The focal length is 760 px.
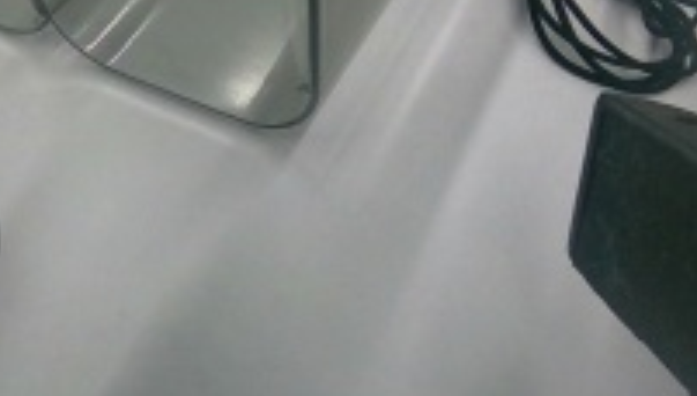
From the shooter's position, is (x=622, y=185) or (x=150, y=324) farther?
(x=150, y=324)

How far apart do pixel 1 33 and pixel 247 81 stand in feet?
0.22

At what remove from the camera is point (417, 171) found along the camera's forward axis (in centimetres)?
13.8

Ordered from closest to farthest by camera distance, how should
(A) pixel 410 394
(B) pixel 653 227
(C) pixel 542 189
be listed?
1. (B) pixel 653 227
2. (A) pixel 410 394
3. (C) pixel 542 189

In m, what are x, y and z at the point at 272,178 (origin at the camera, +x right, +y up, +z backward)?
(-0.014, 0.004, -0.136)

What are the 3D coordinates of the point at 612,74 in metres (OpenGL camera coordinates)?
(0.049, 0.024, -0.150)

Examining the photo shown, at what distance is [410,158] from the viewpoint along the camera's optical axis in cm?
13.9

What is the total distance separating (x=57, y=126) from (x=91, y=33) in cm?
2.0

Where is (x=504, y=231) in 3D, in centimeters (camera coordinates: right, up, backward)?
(2.5, -0.5, -13.2)

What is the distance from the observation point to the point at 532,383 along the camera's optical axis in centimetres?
11.7

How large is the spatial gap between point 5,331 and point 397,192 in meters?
0.07

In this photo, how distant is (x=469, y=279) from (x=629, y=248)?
4.1 cm

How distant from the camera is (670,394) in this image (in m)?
0.12

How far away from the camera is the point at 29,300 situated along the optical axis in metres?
0.12

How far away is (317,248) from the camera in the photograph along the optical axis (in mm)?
129

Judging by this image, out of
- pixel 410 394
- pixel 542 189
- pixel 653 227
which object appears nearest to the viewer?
pixel 653 227

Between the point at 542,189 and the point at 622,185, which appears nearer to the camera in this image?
the point at 622,185

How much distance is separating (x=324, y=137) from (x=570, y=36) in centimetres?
5.3

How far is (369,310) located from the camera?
12.3 centimetres

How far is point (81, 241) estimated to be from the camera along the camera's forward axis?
0.13 meters

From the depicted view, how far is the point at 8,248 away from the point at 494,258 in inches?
3.27

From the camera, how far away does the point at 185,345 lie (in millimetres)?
118
